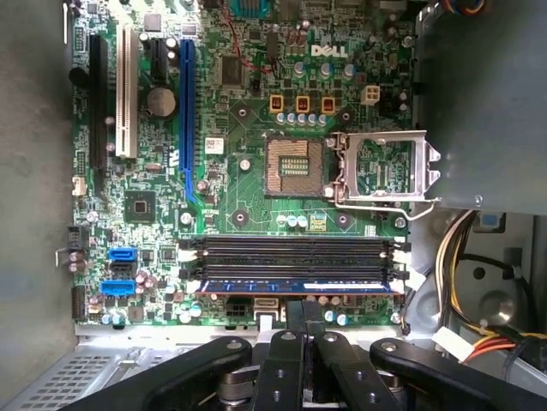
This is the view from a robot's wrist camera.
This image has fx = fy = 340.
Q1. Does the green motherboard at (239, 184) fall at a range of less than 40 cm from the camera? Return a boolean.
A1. True

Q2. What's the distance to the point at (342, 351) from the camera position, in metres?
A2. 0.107 m.

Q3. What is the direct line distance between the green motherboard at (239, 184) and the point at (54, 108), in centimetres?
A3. 13.2 cm.

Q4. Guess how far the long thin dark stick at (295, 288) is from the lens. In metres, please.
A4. 0.230 m.

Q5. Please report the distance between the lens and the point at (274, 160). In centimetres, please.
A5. 24.4 cm.

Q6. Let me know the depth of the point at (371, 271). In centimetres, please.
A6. 24.6 cm.

